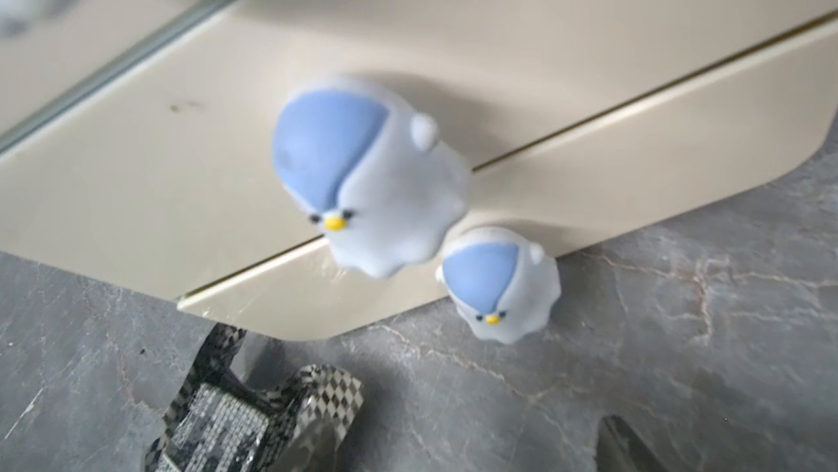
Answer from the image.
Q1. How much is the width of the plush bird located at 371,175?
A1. 24 millimetres

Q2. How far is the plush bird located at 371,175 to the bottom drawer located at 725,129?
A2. 77 millimetres

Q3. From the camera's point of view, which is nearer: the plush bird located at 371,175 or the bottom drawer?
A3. the plush bird

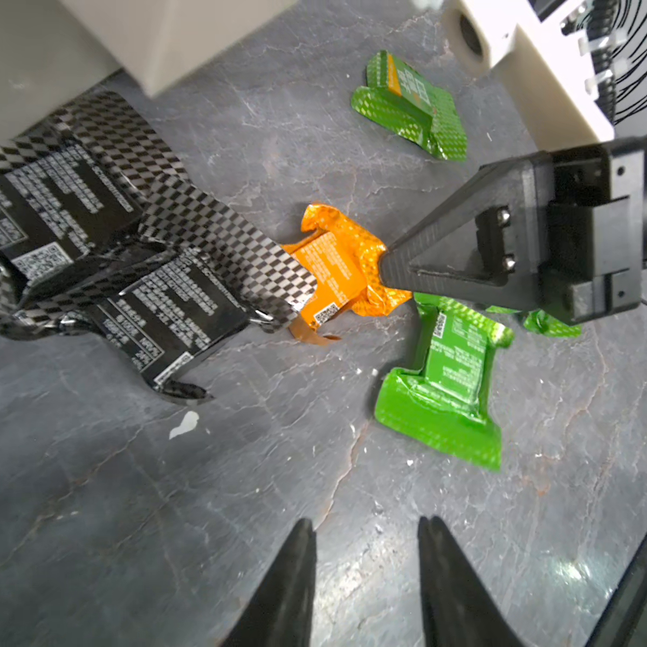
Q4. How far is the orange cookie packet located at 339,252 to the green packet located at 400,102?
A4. 131 millimetres

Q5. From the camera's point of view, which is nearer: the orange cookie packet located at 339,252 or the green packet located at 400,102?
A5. the orange cookie packet

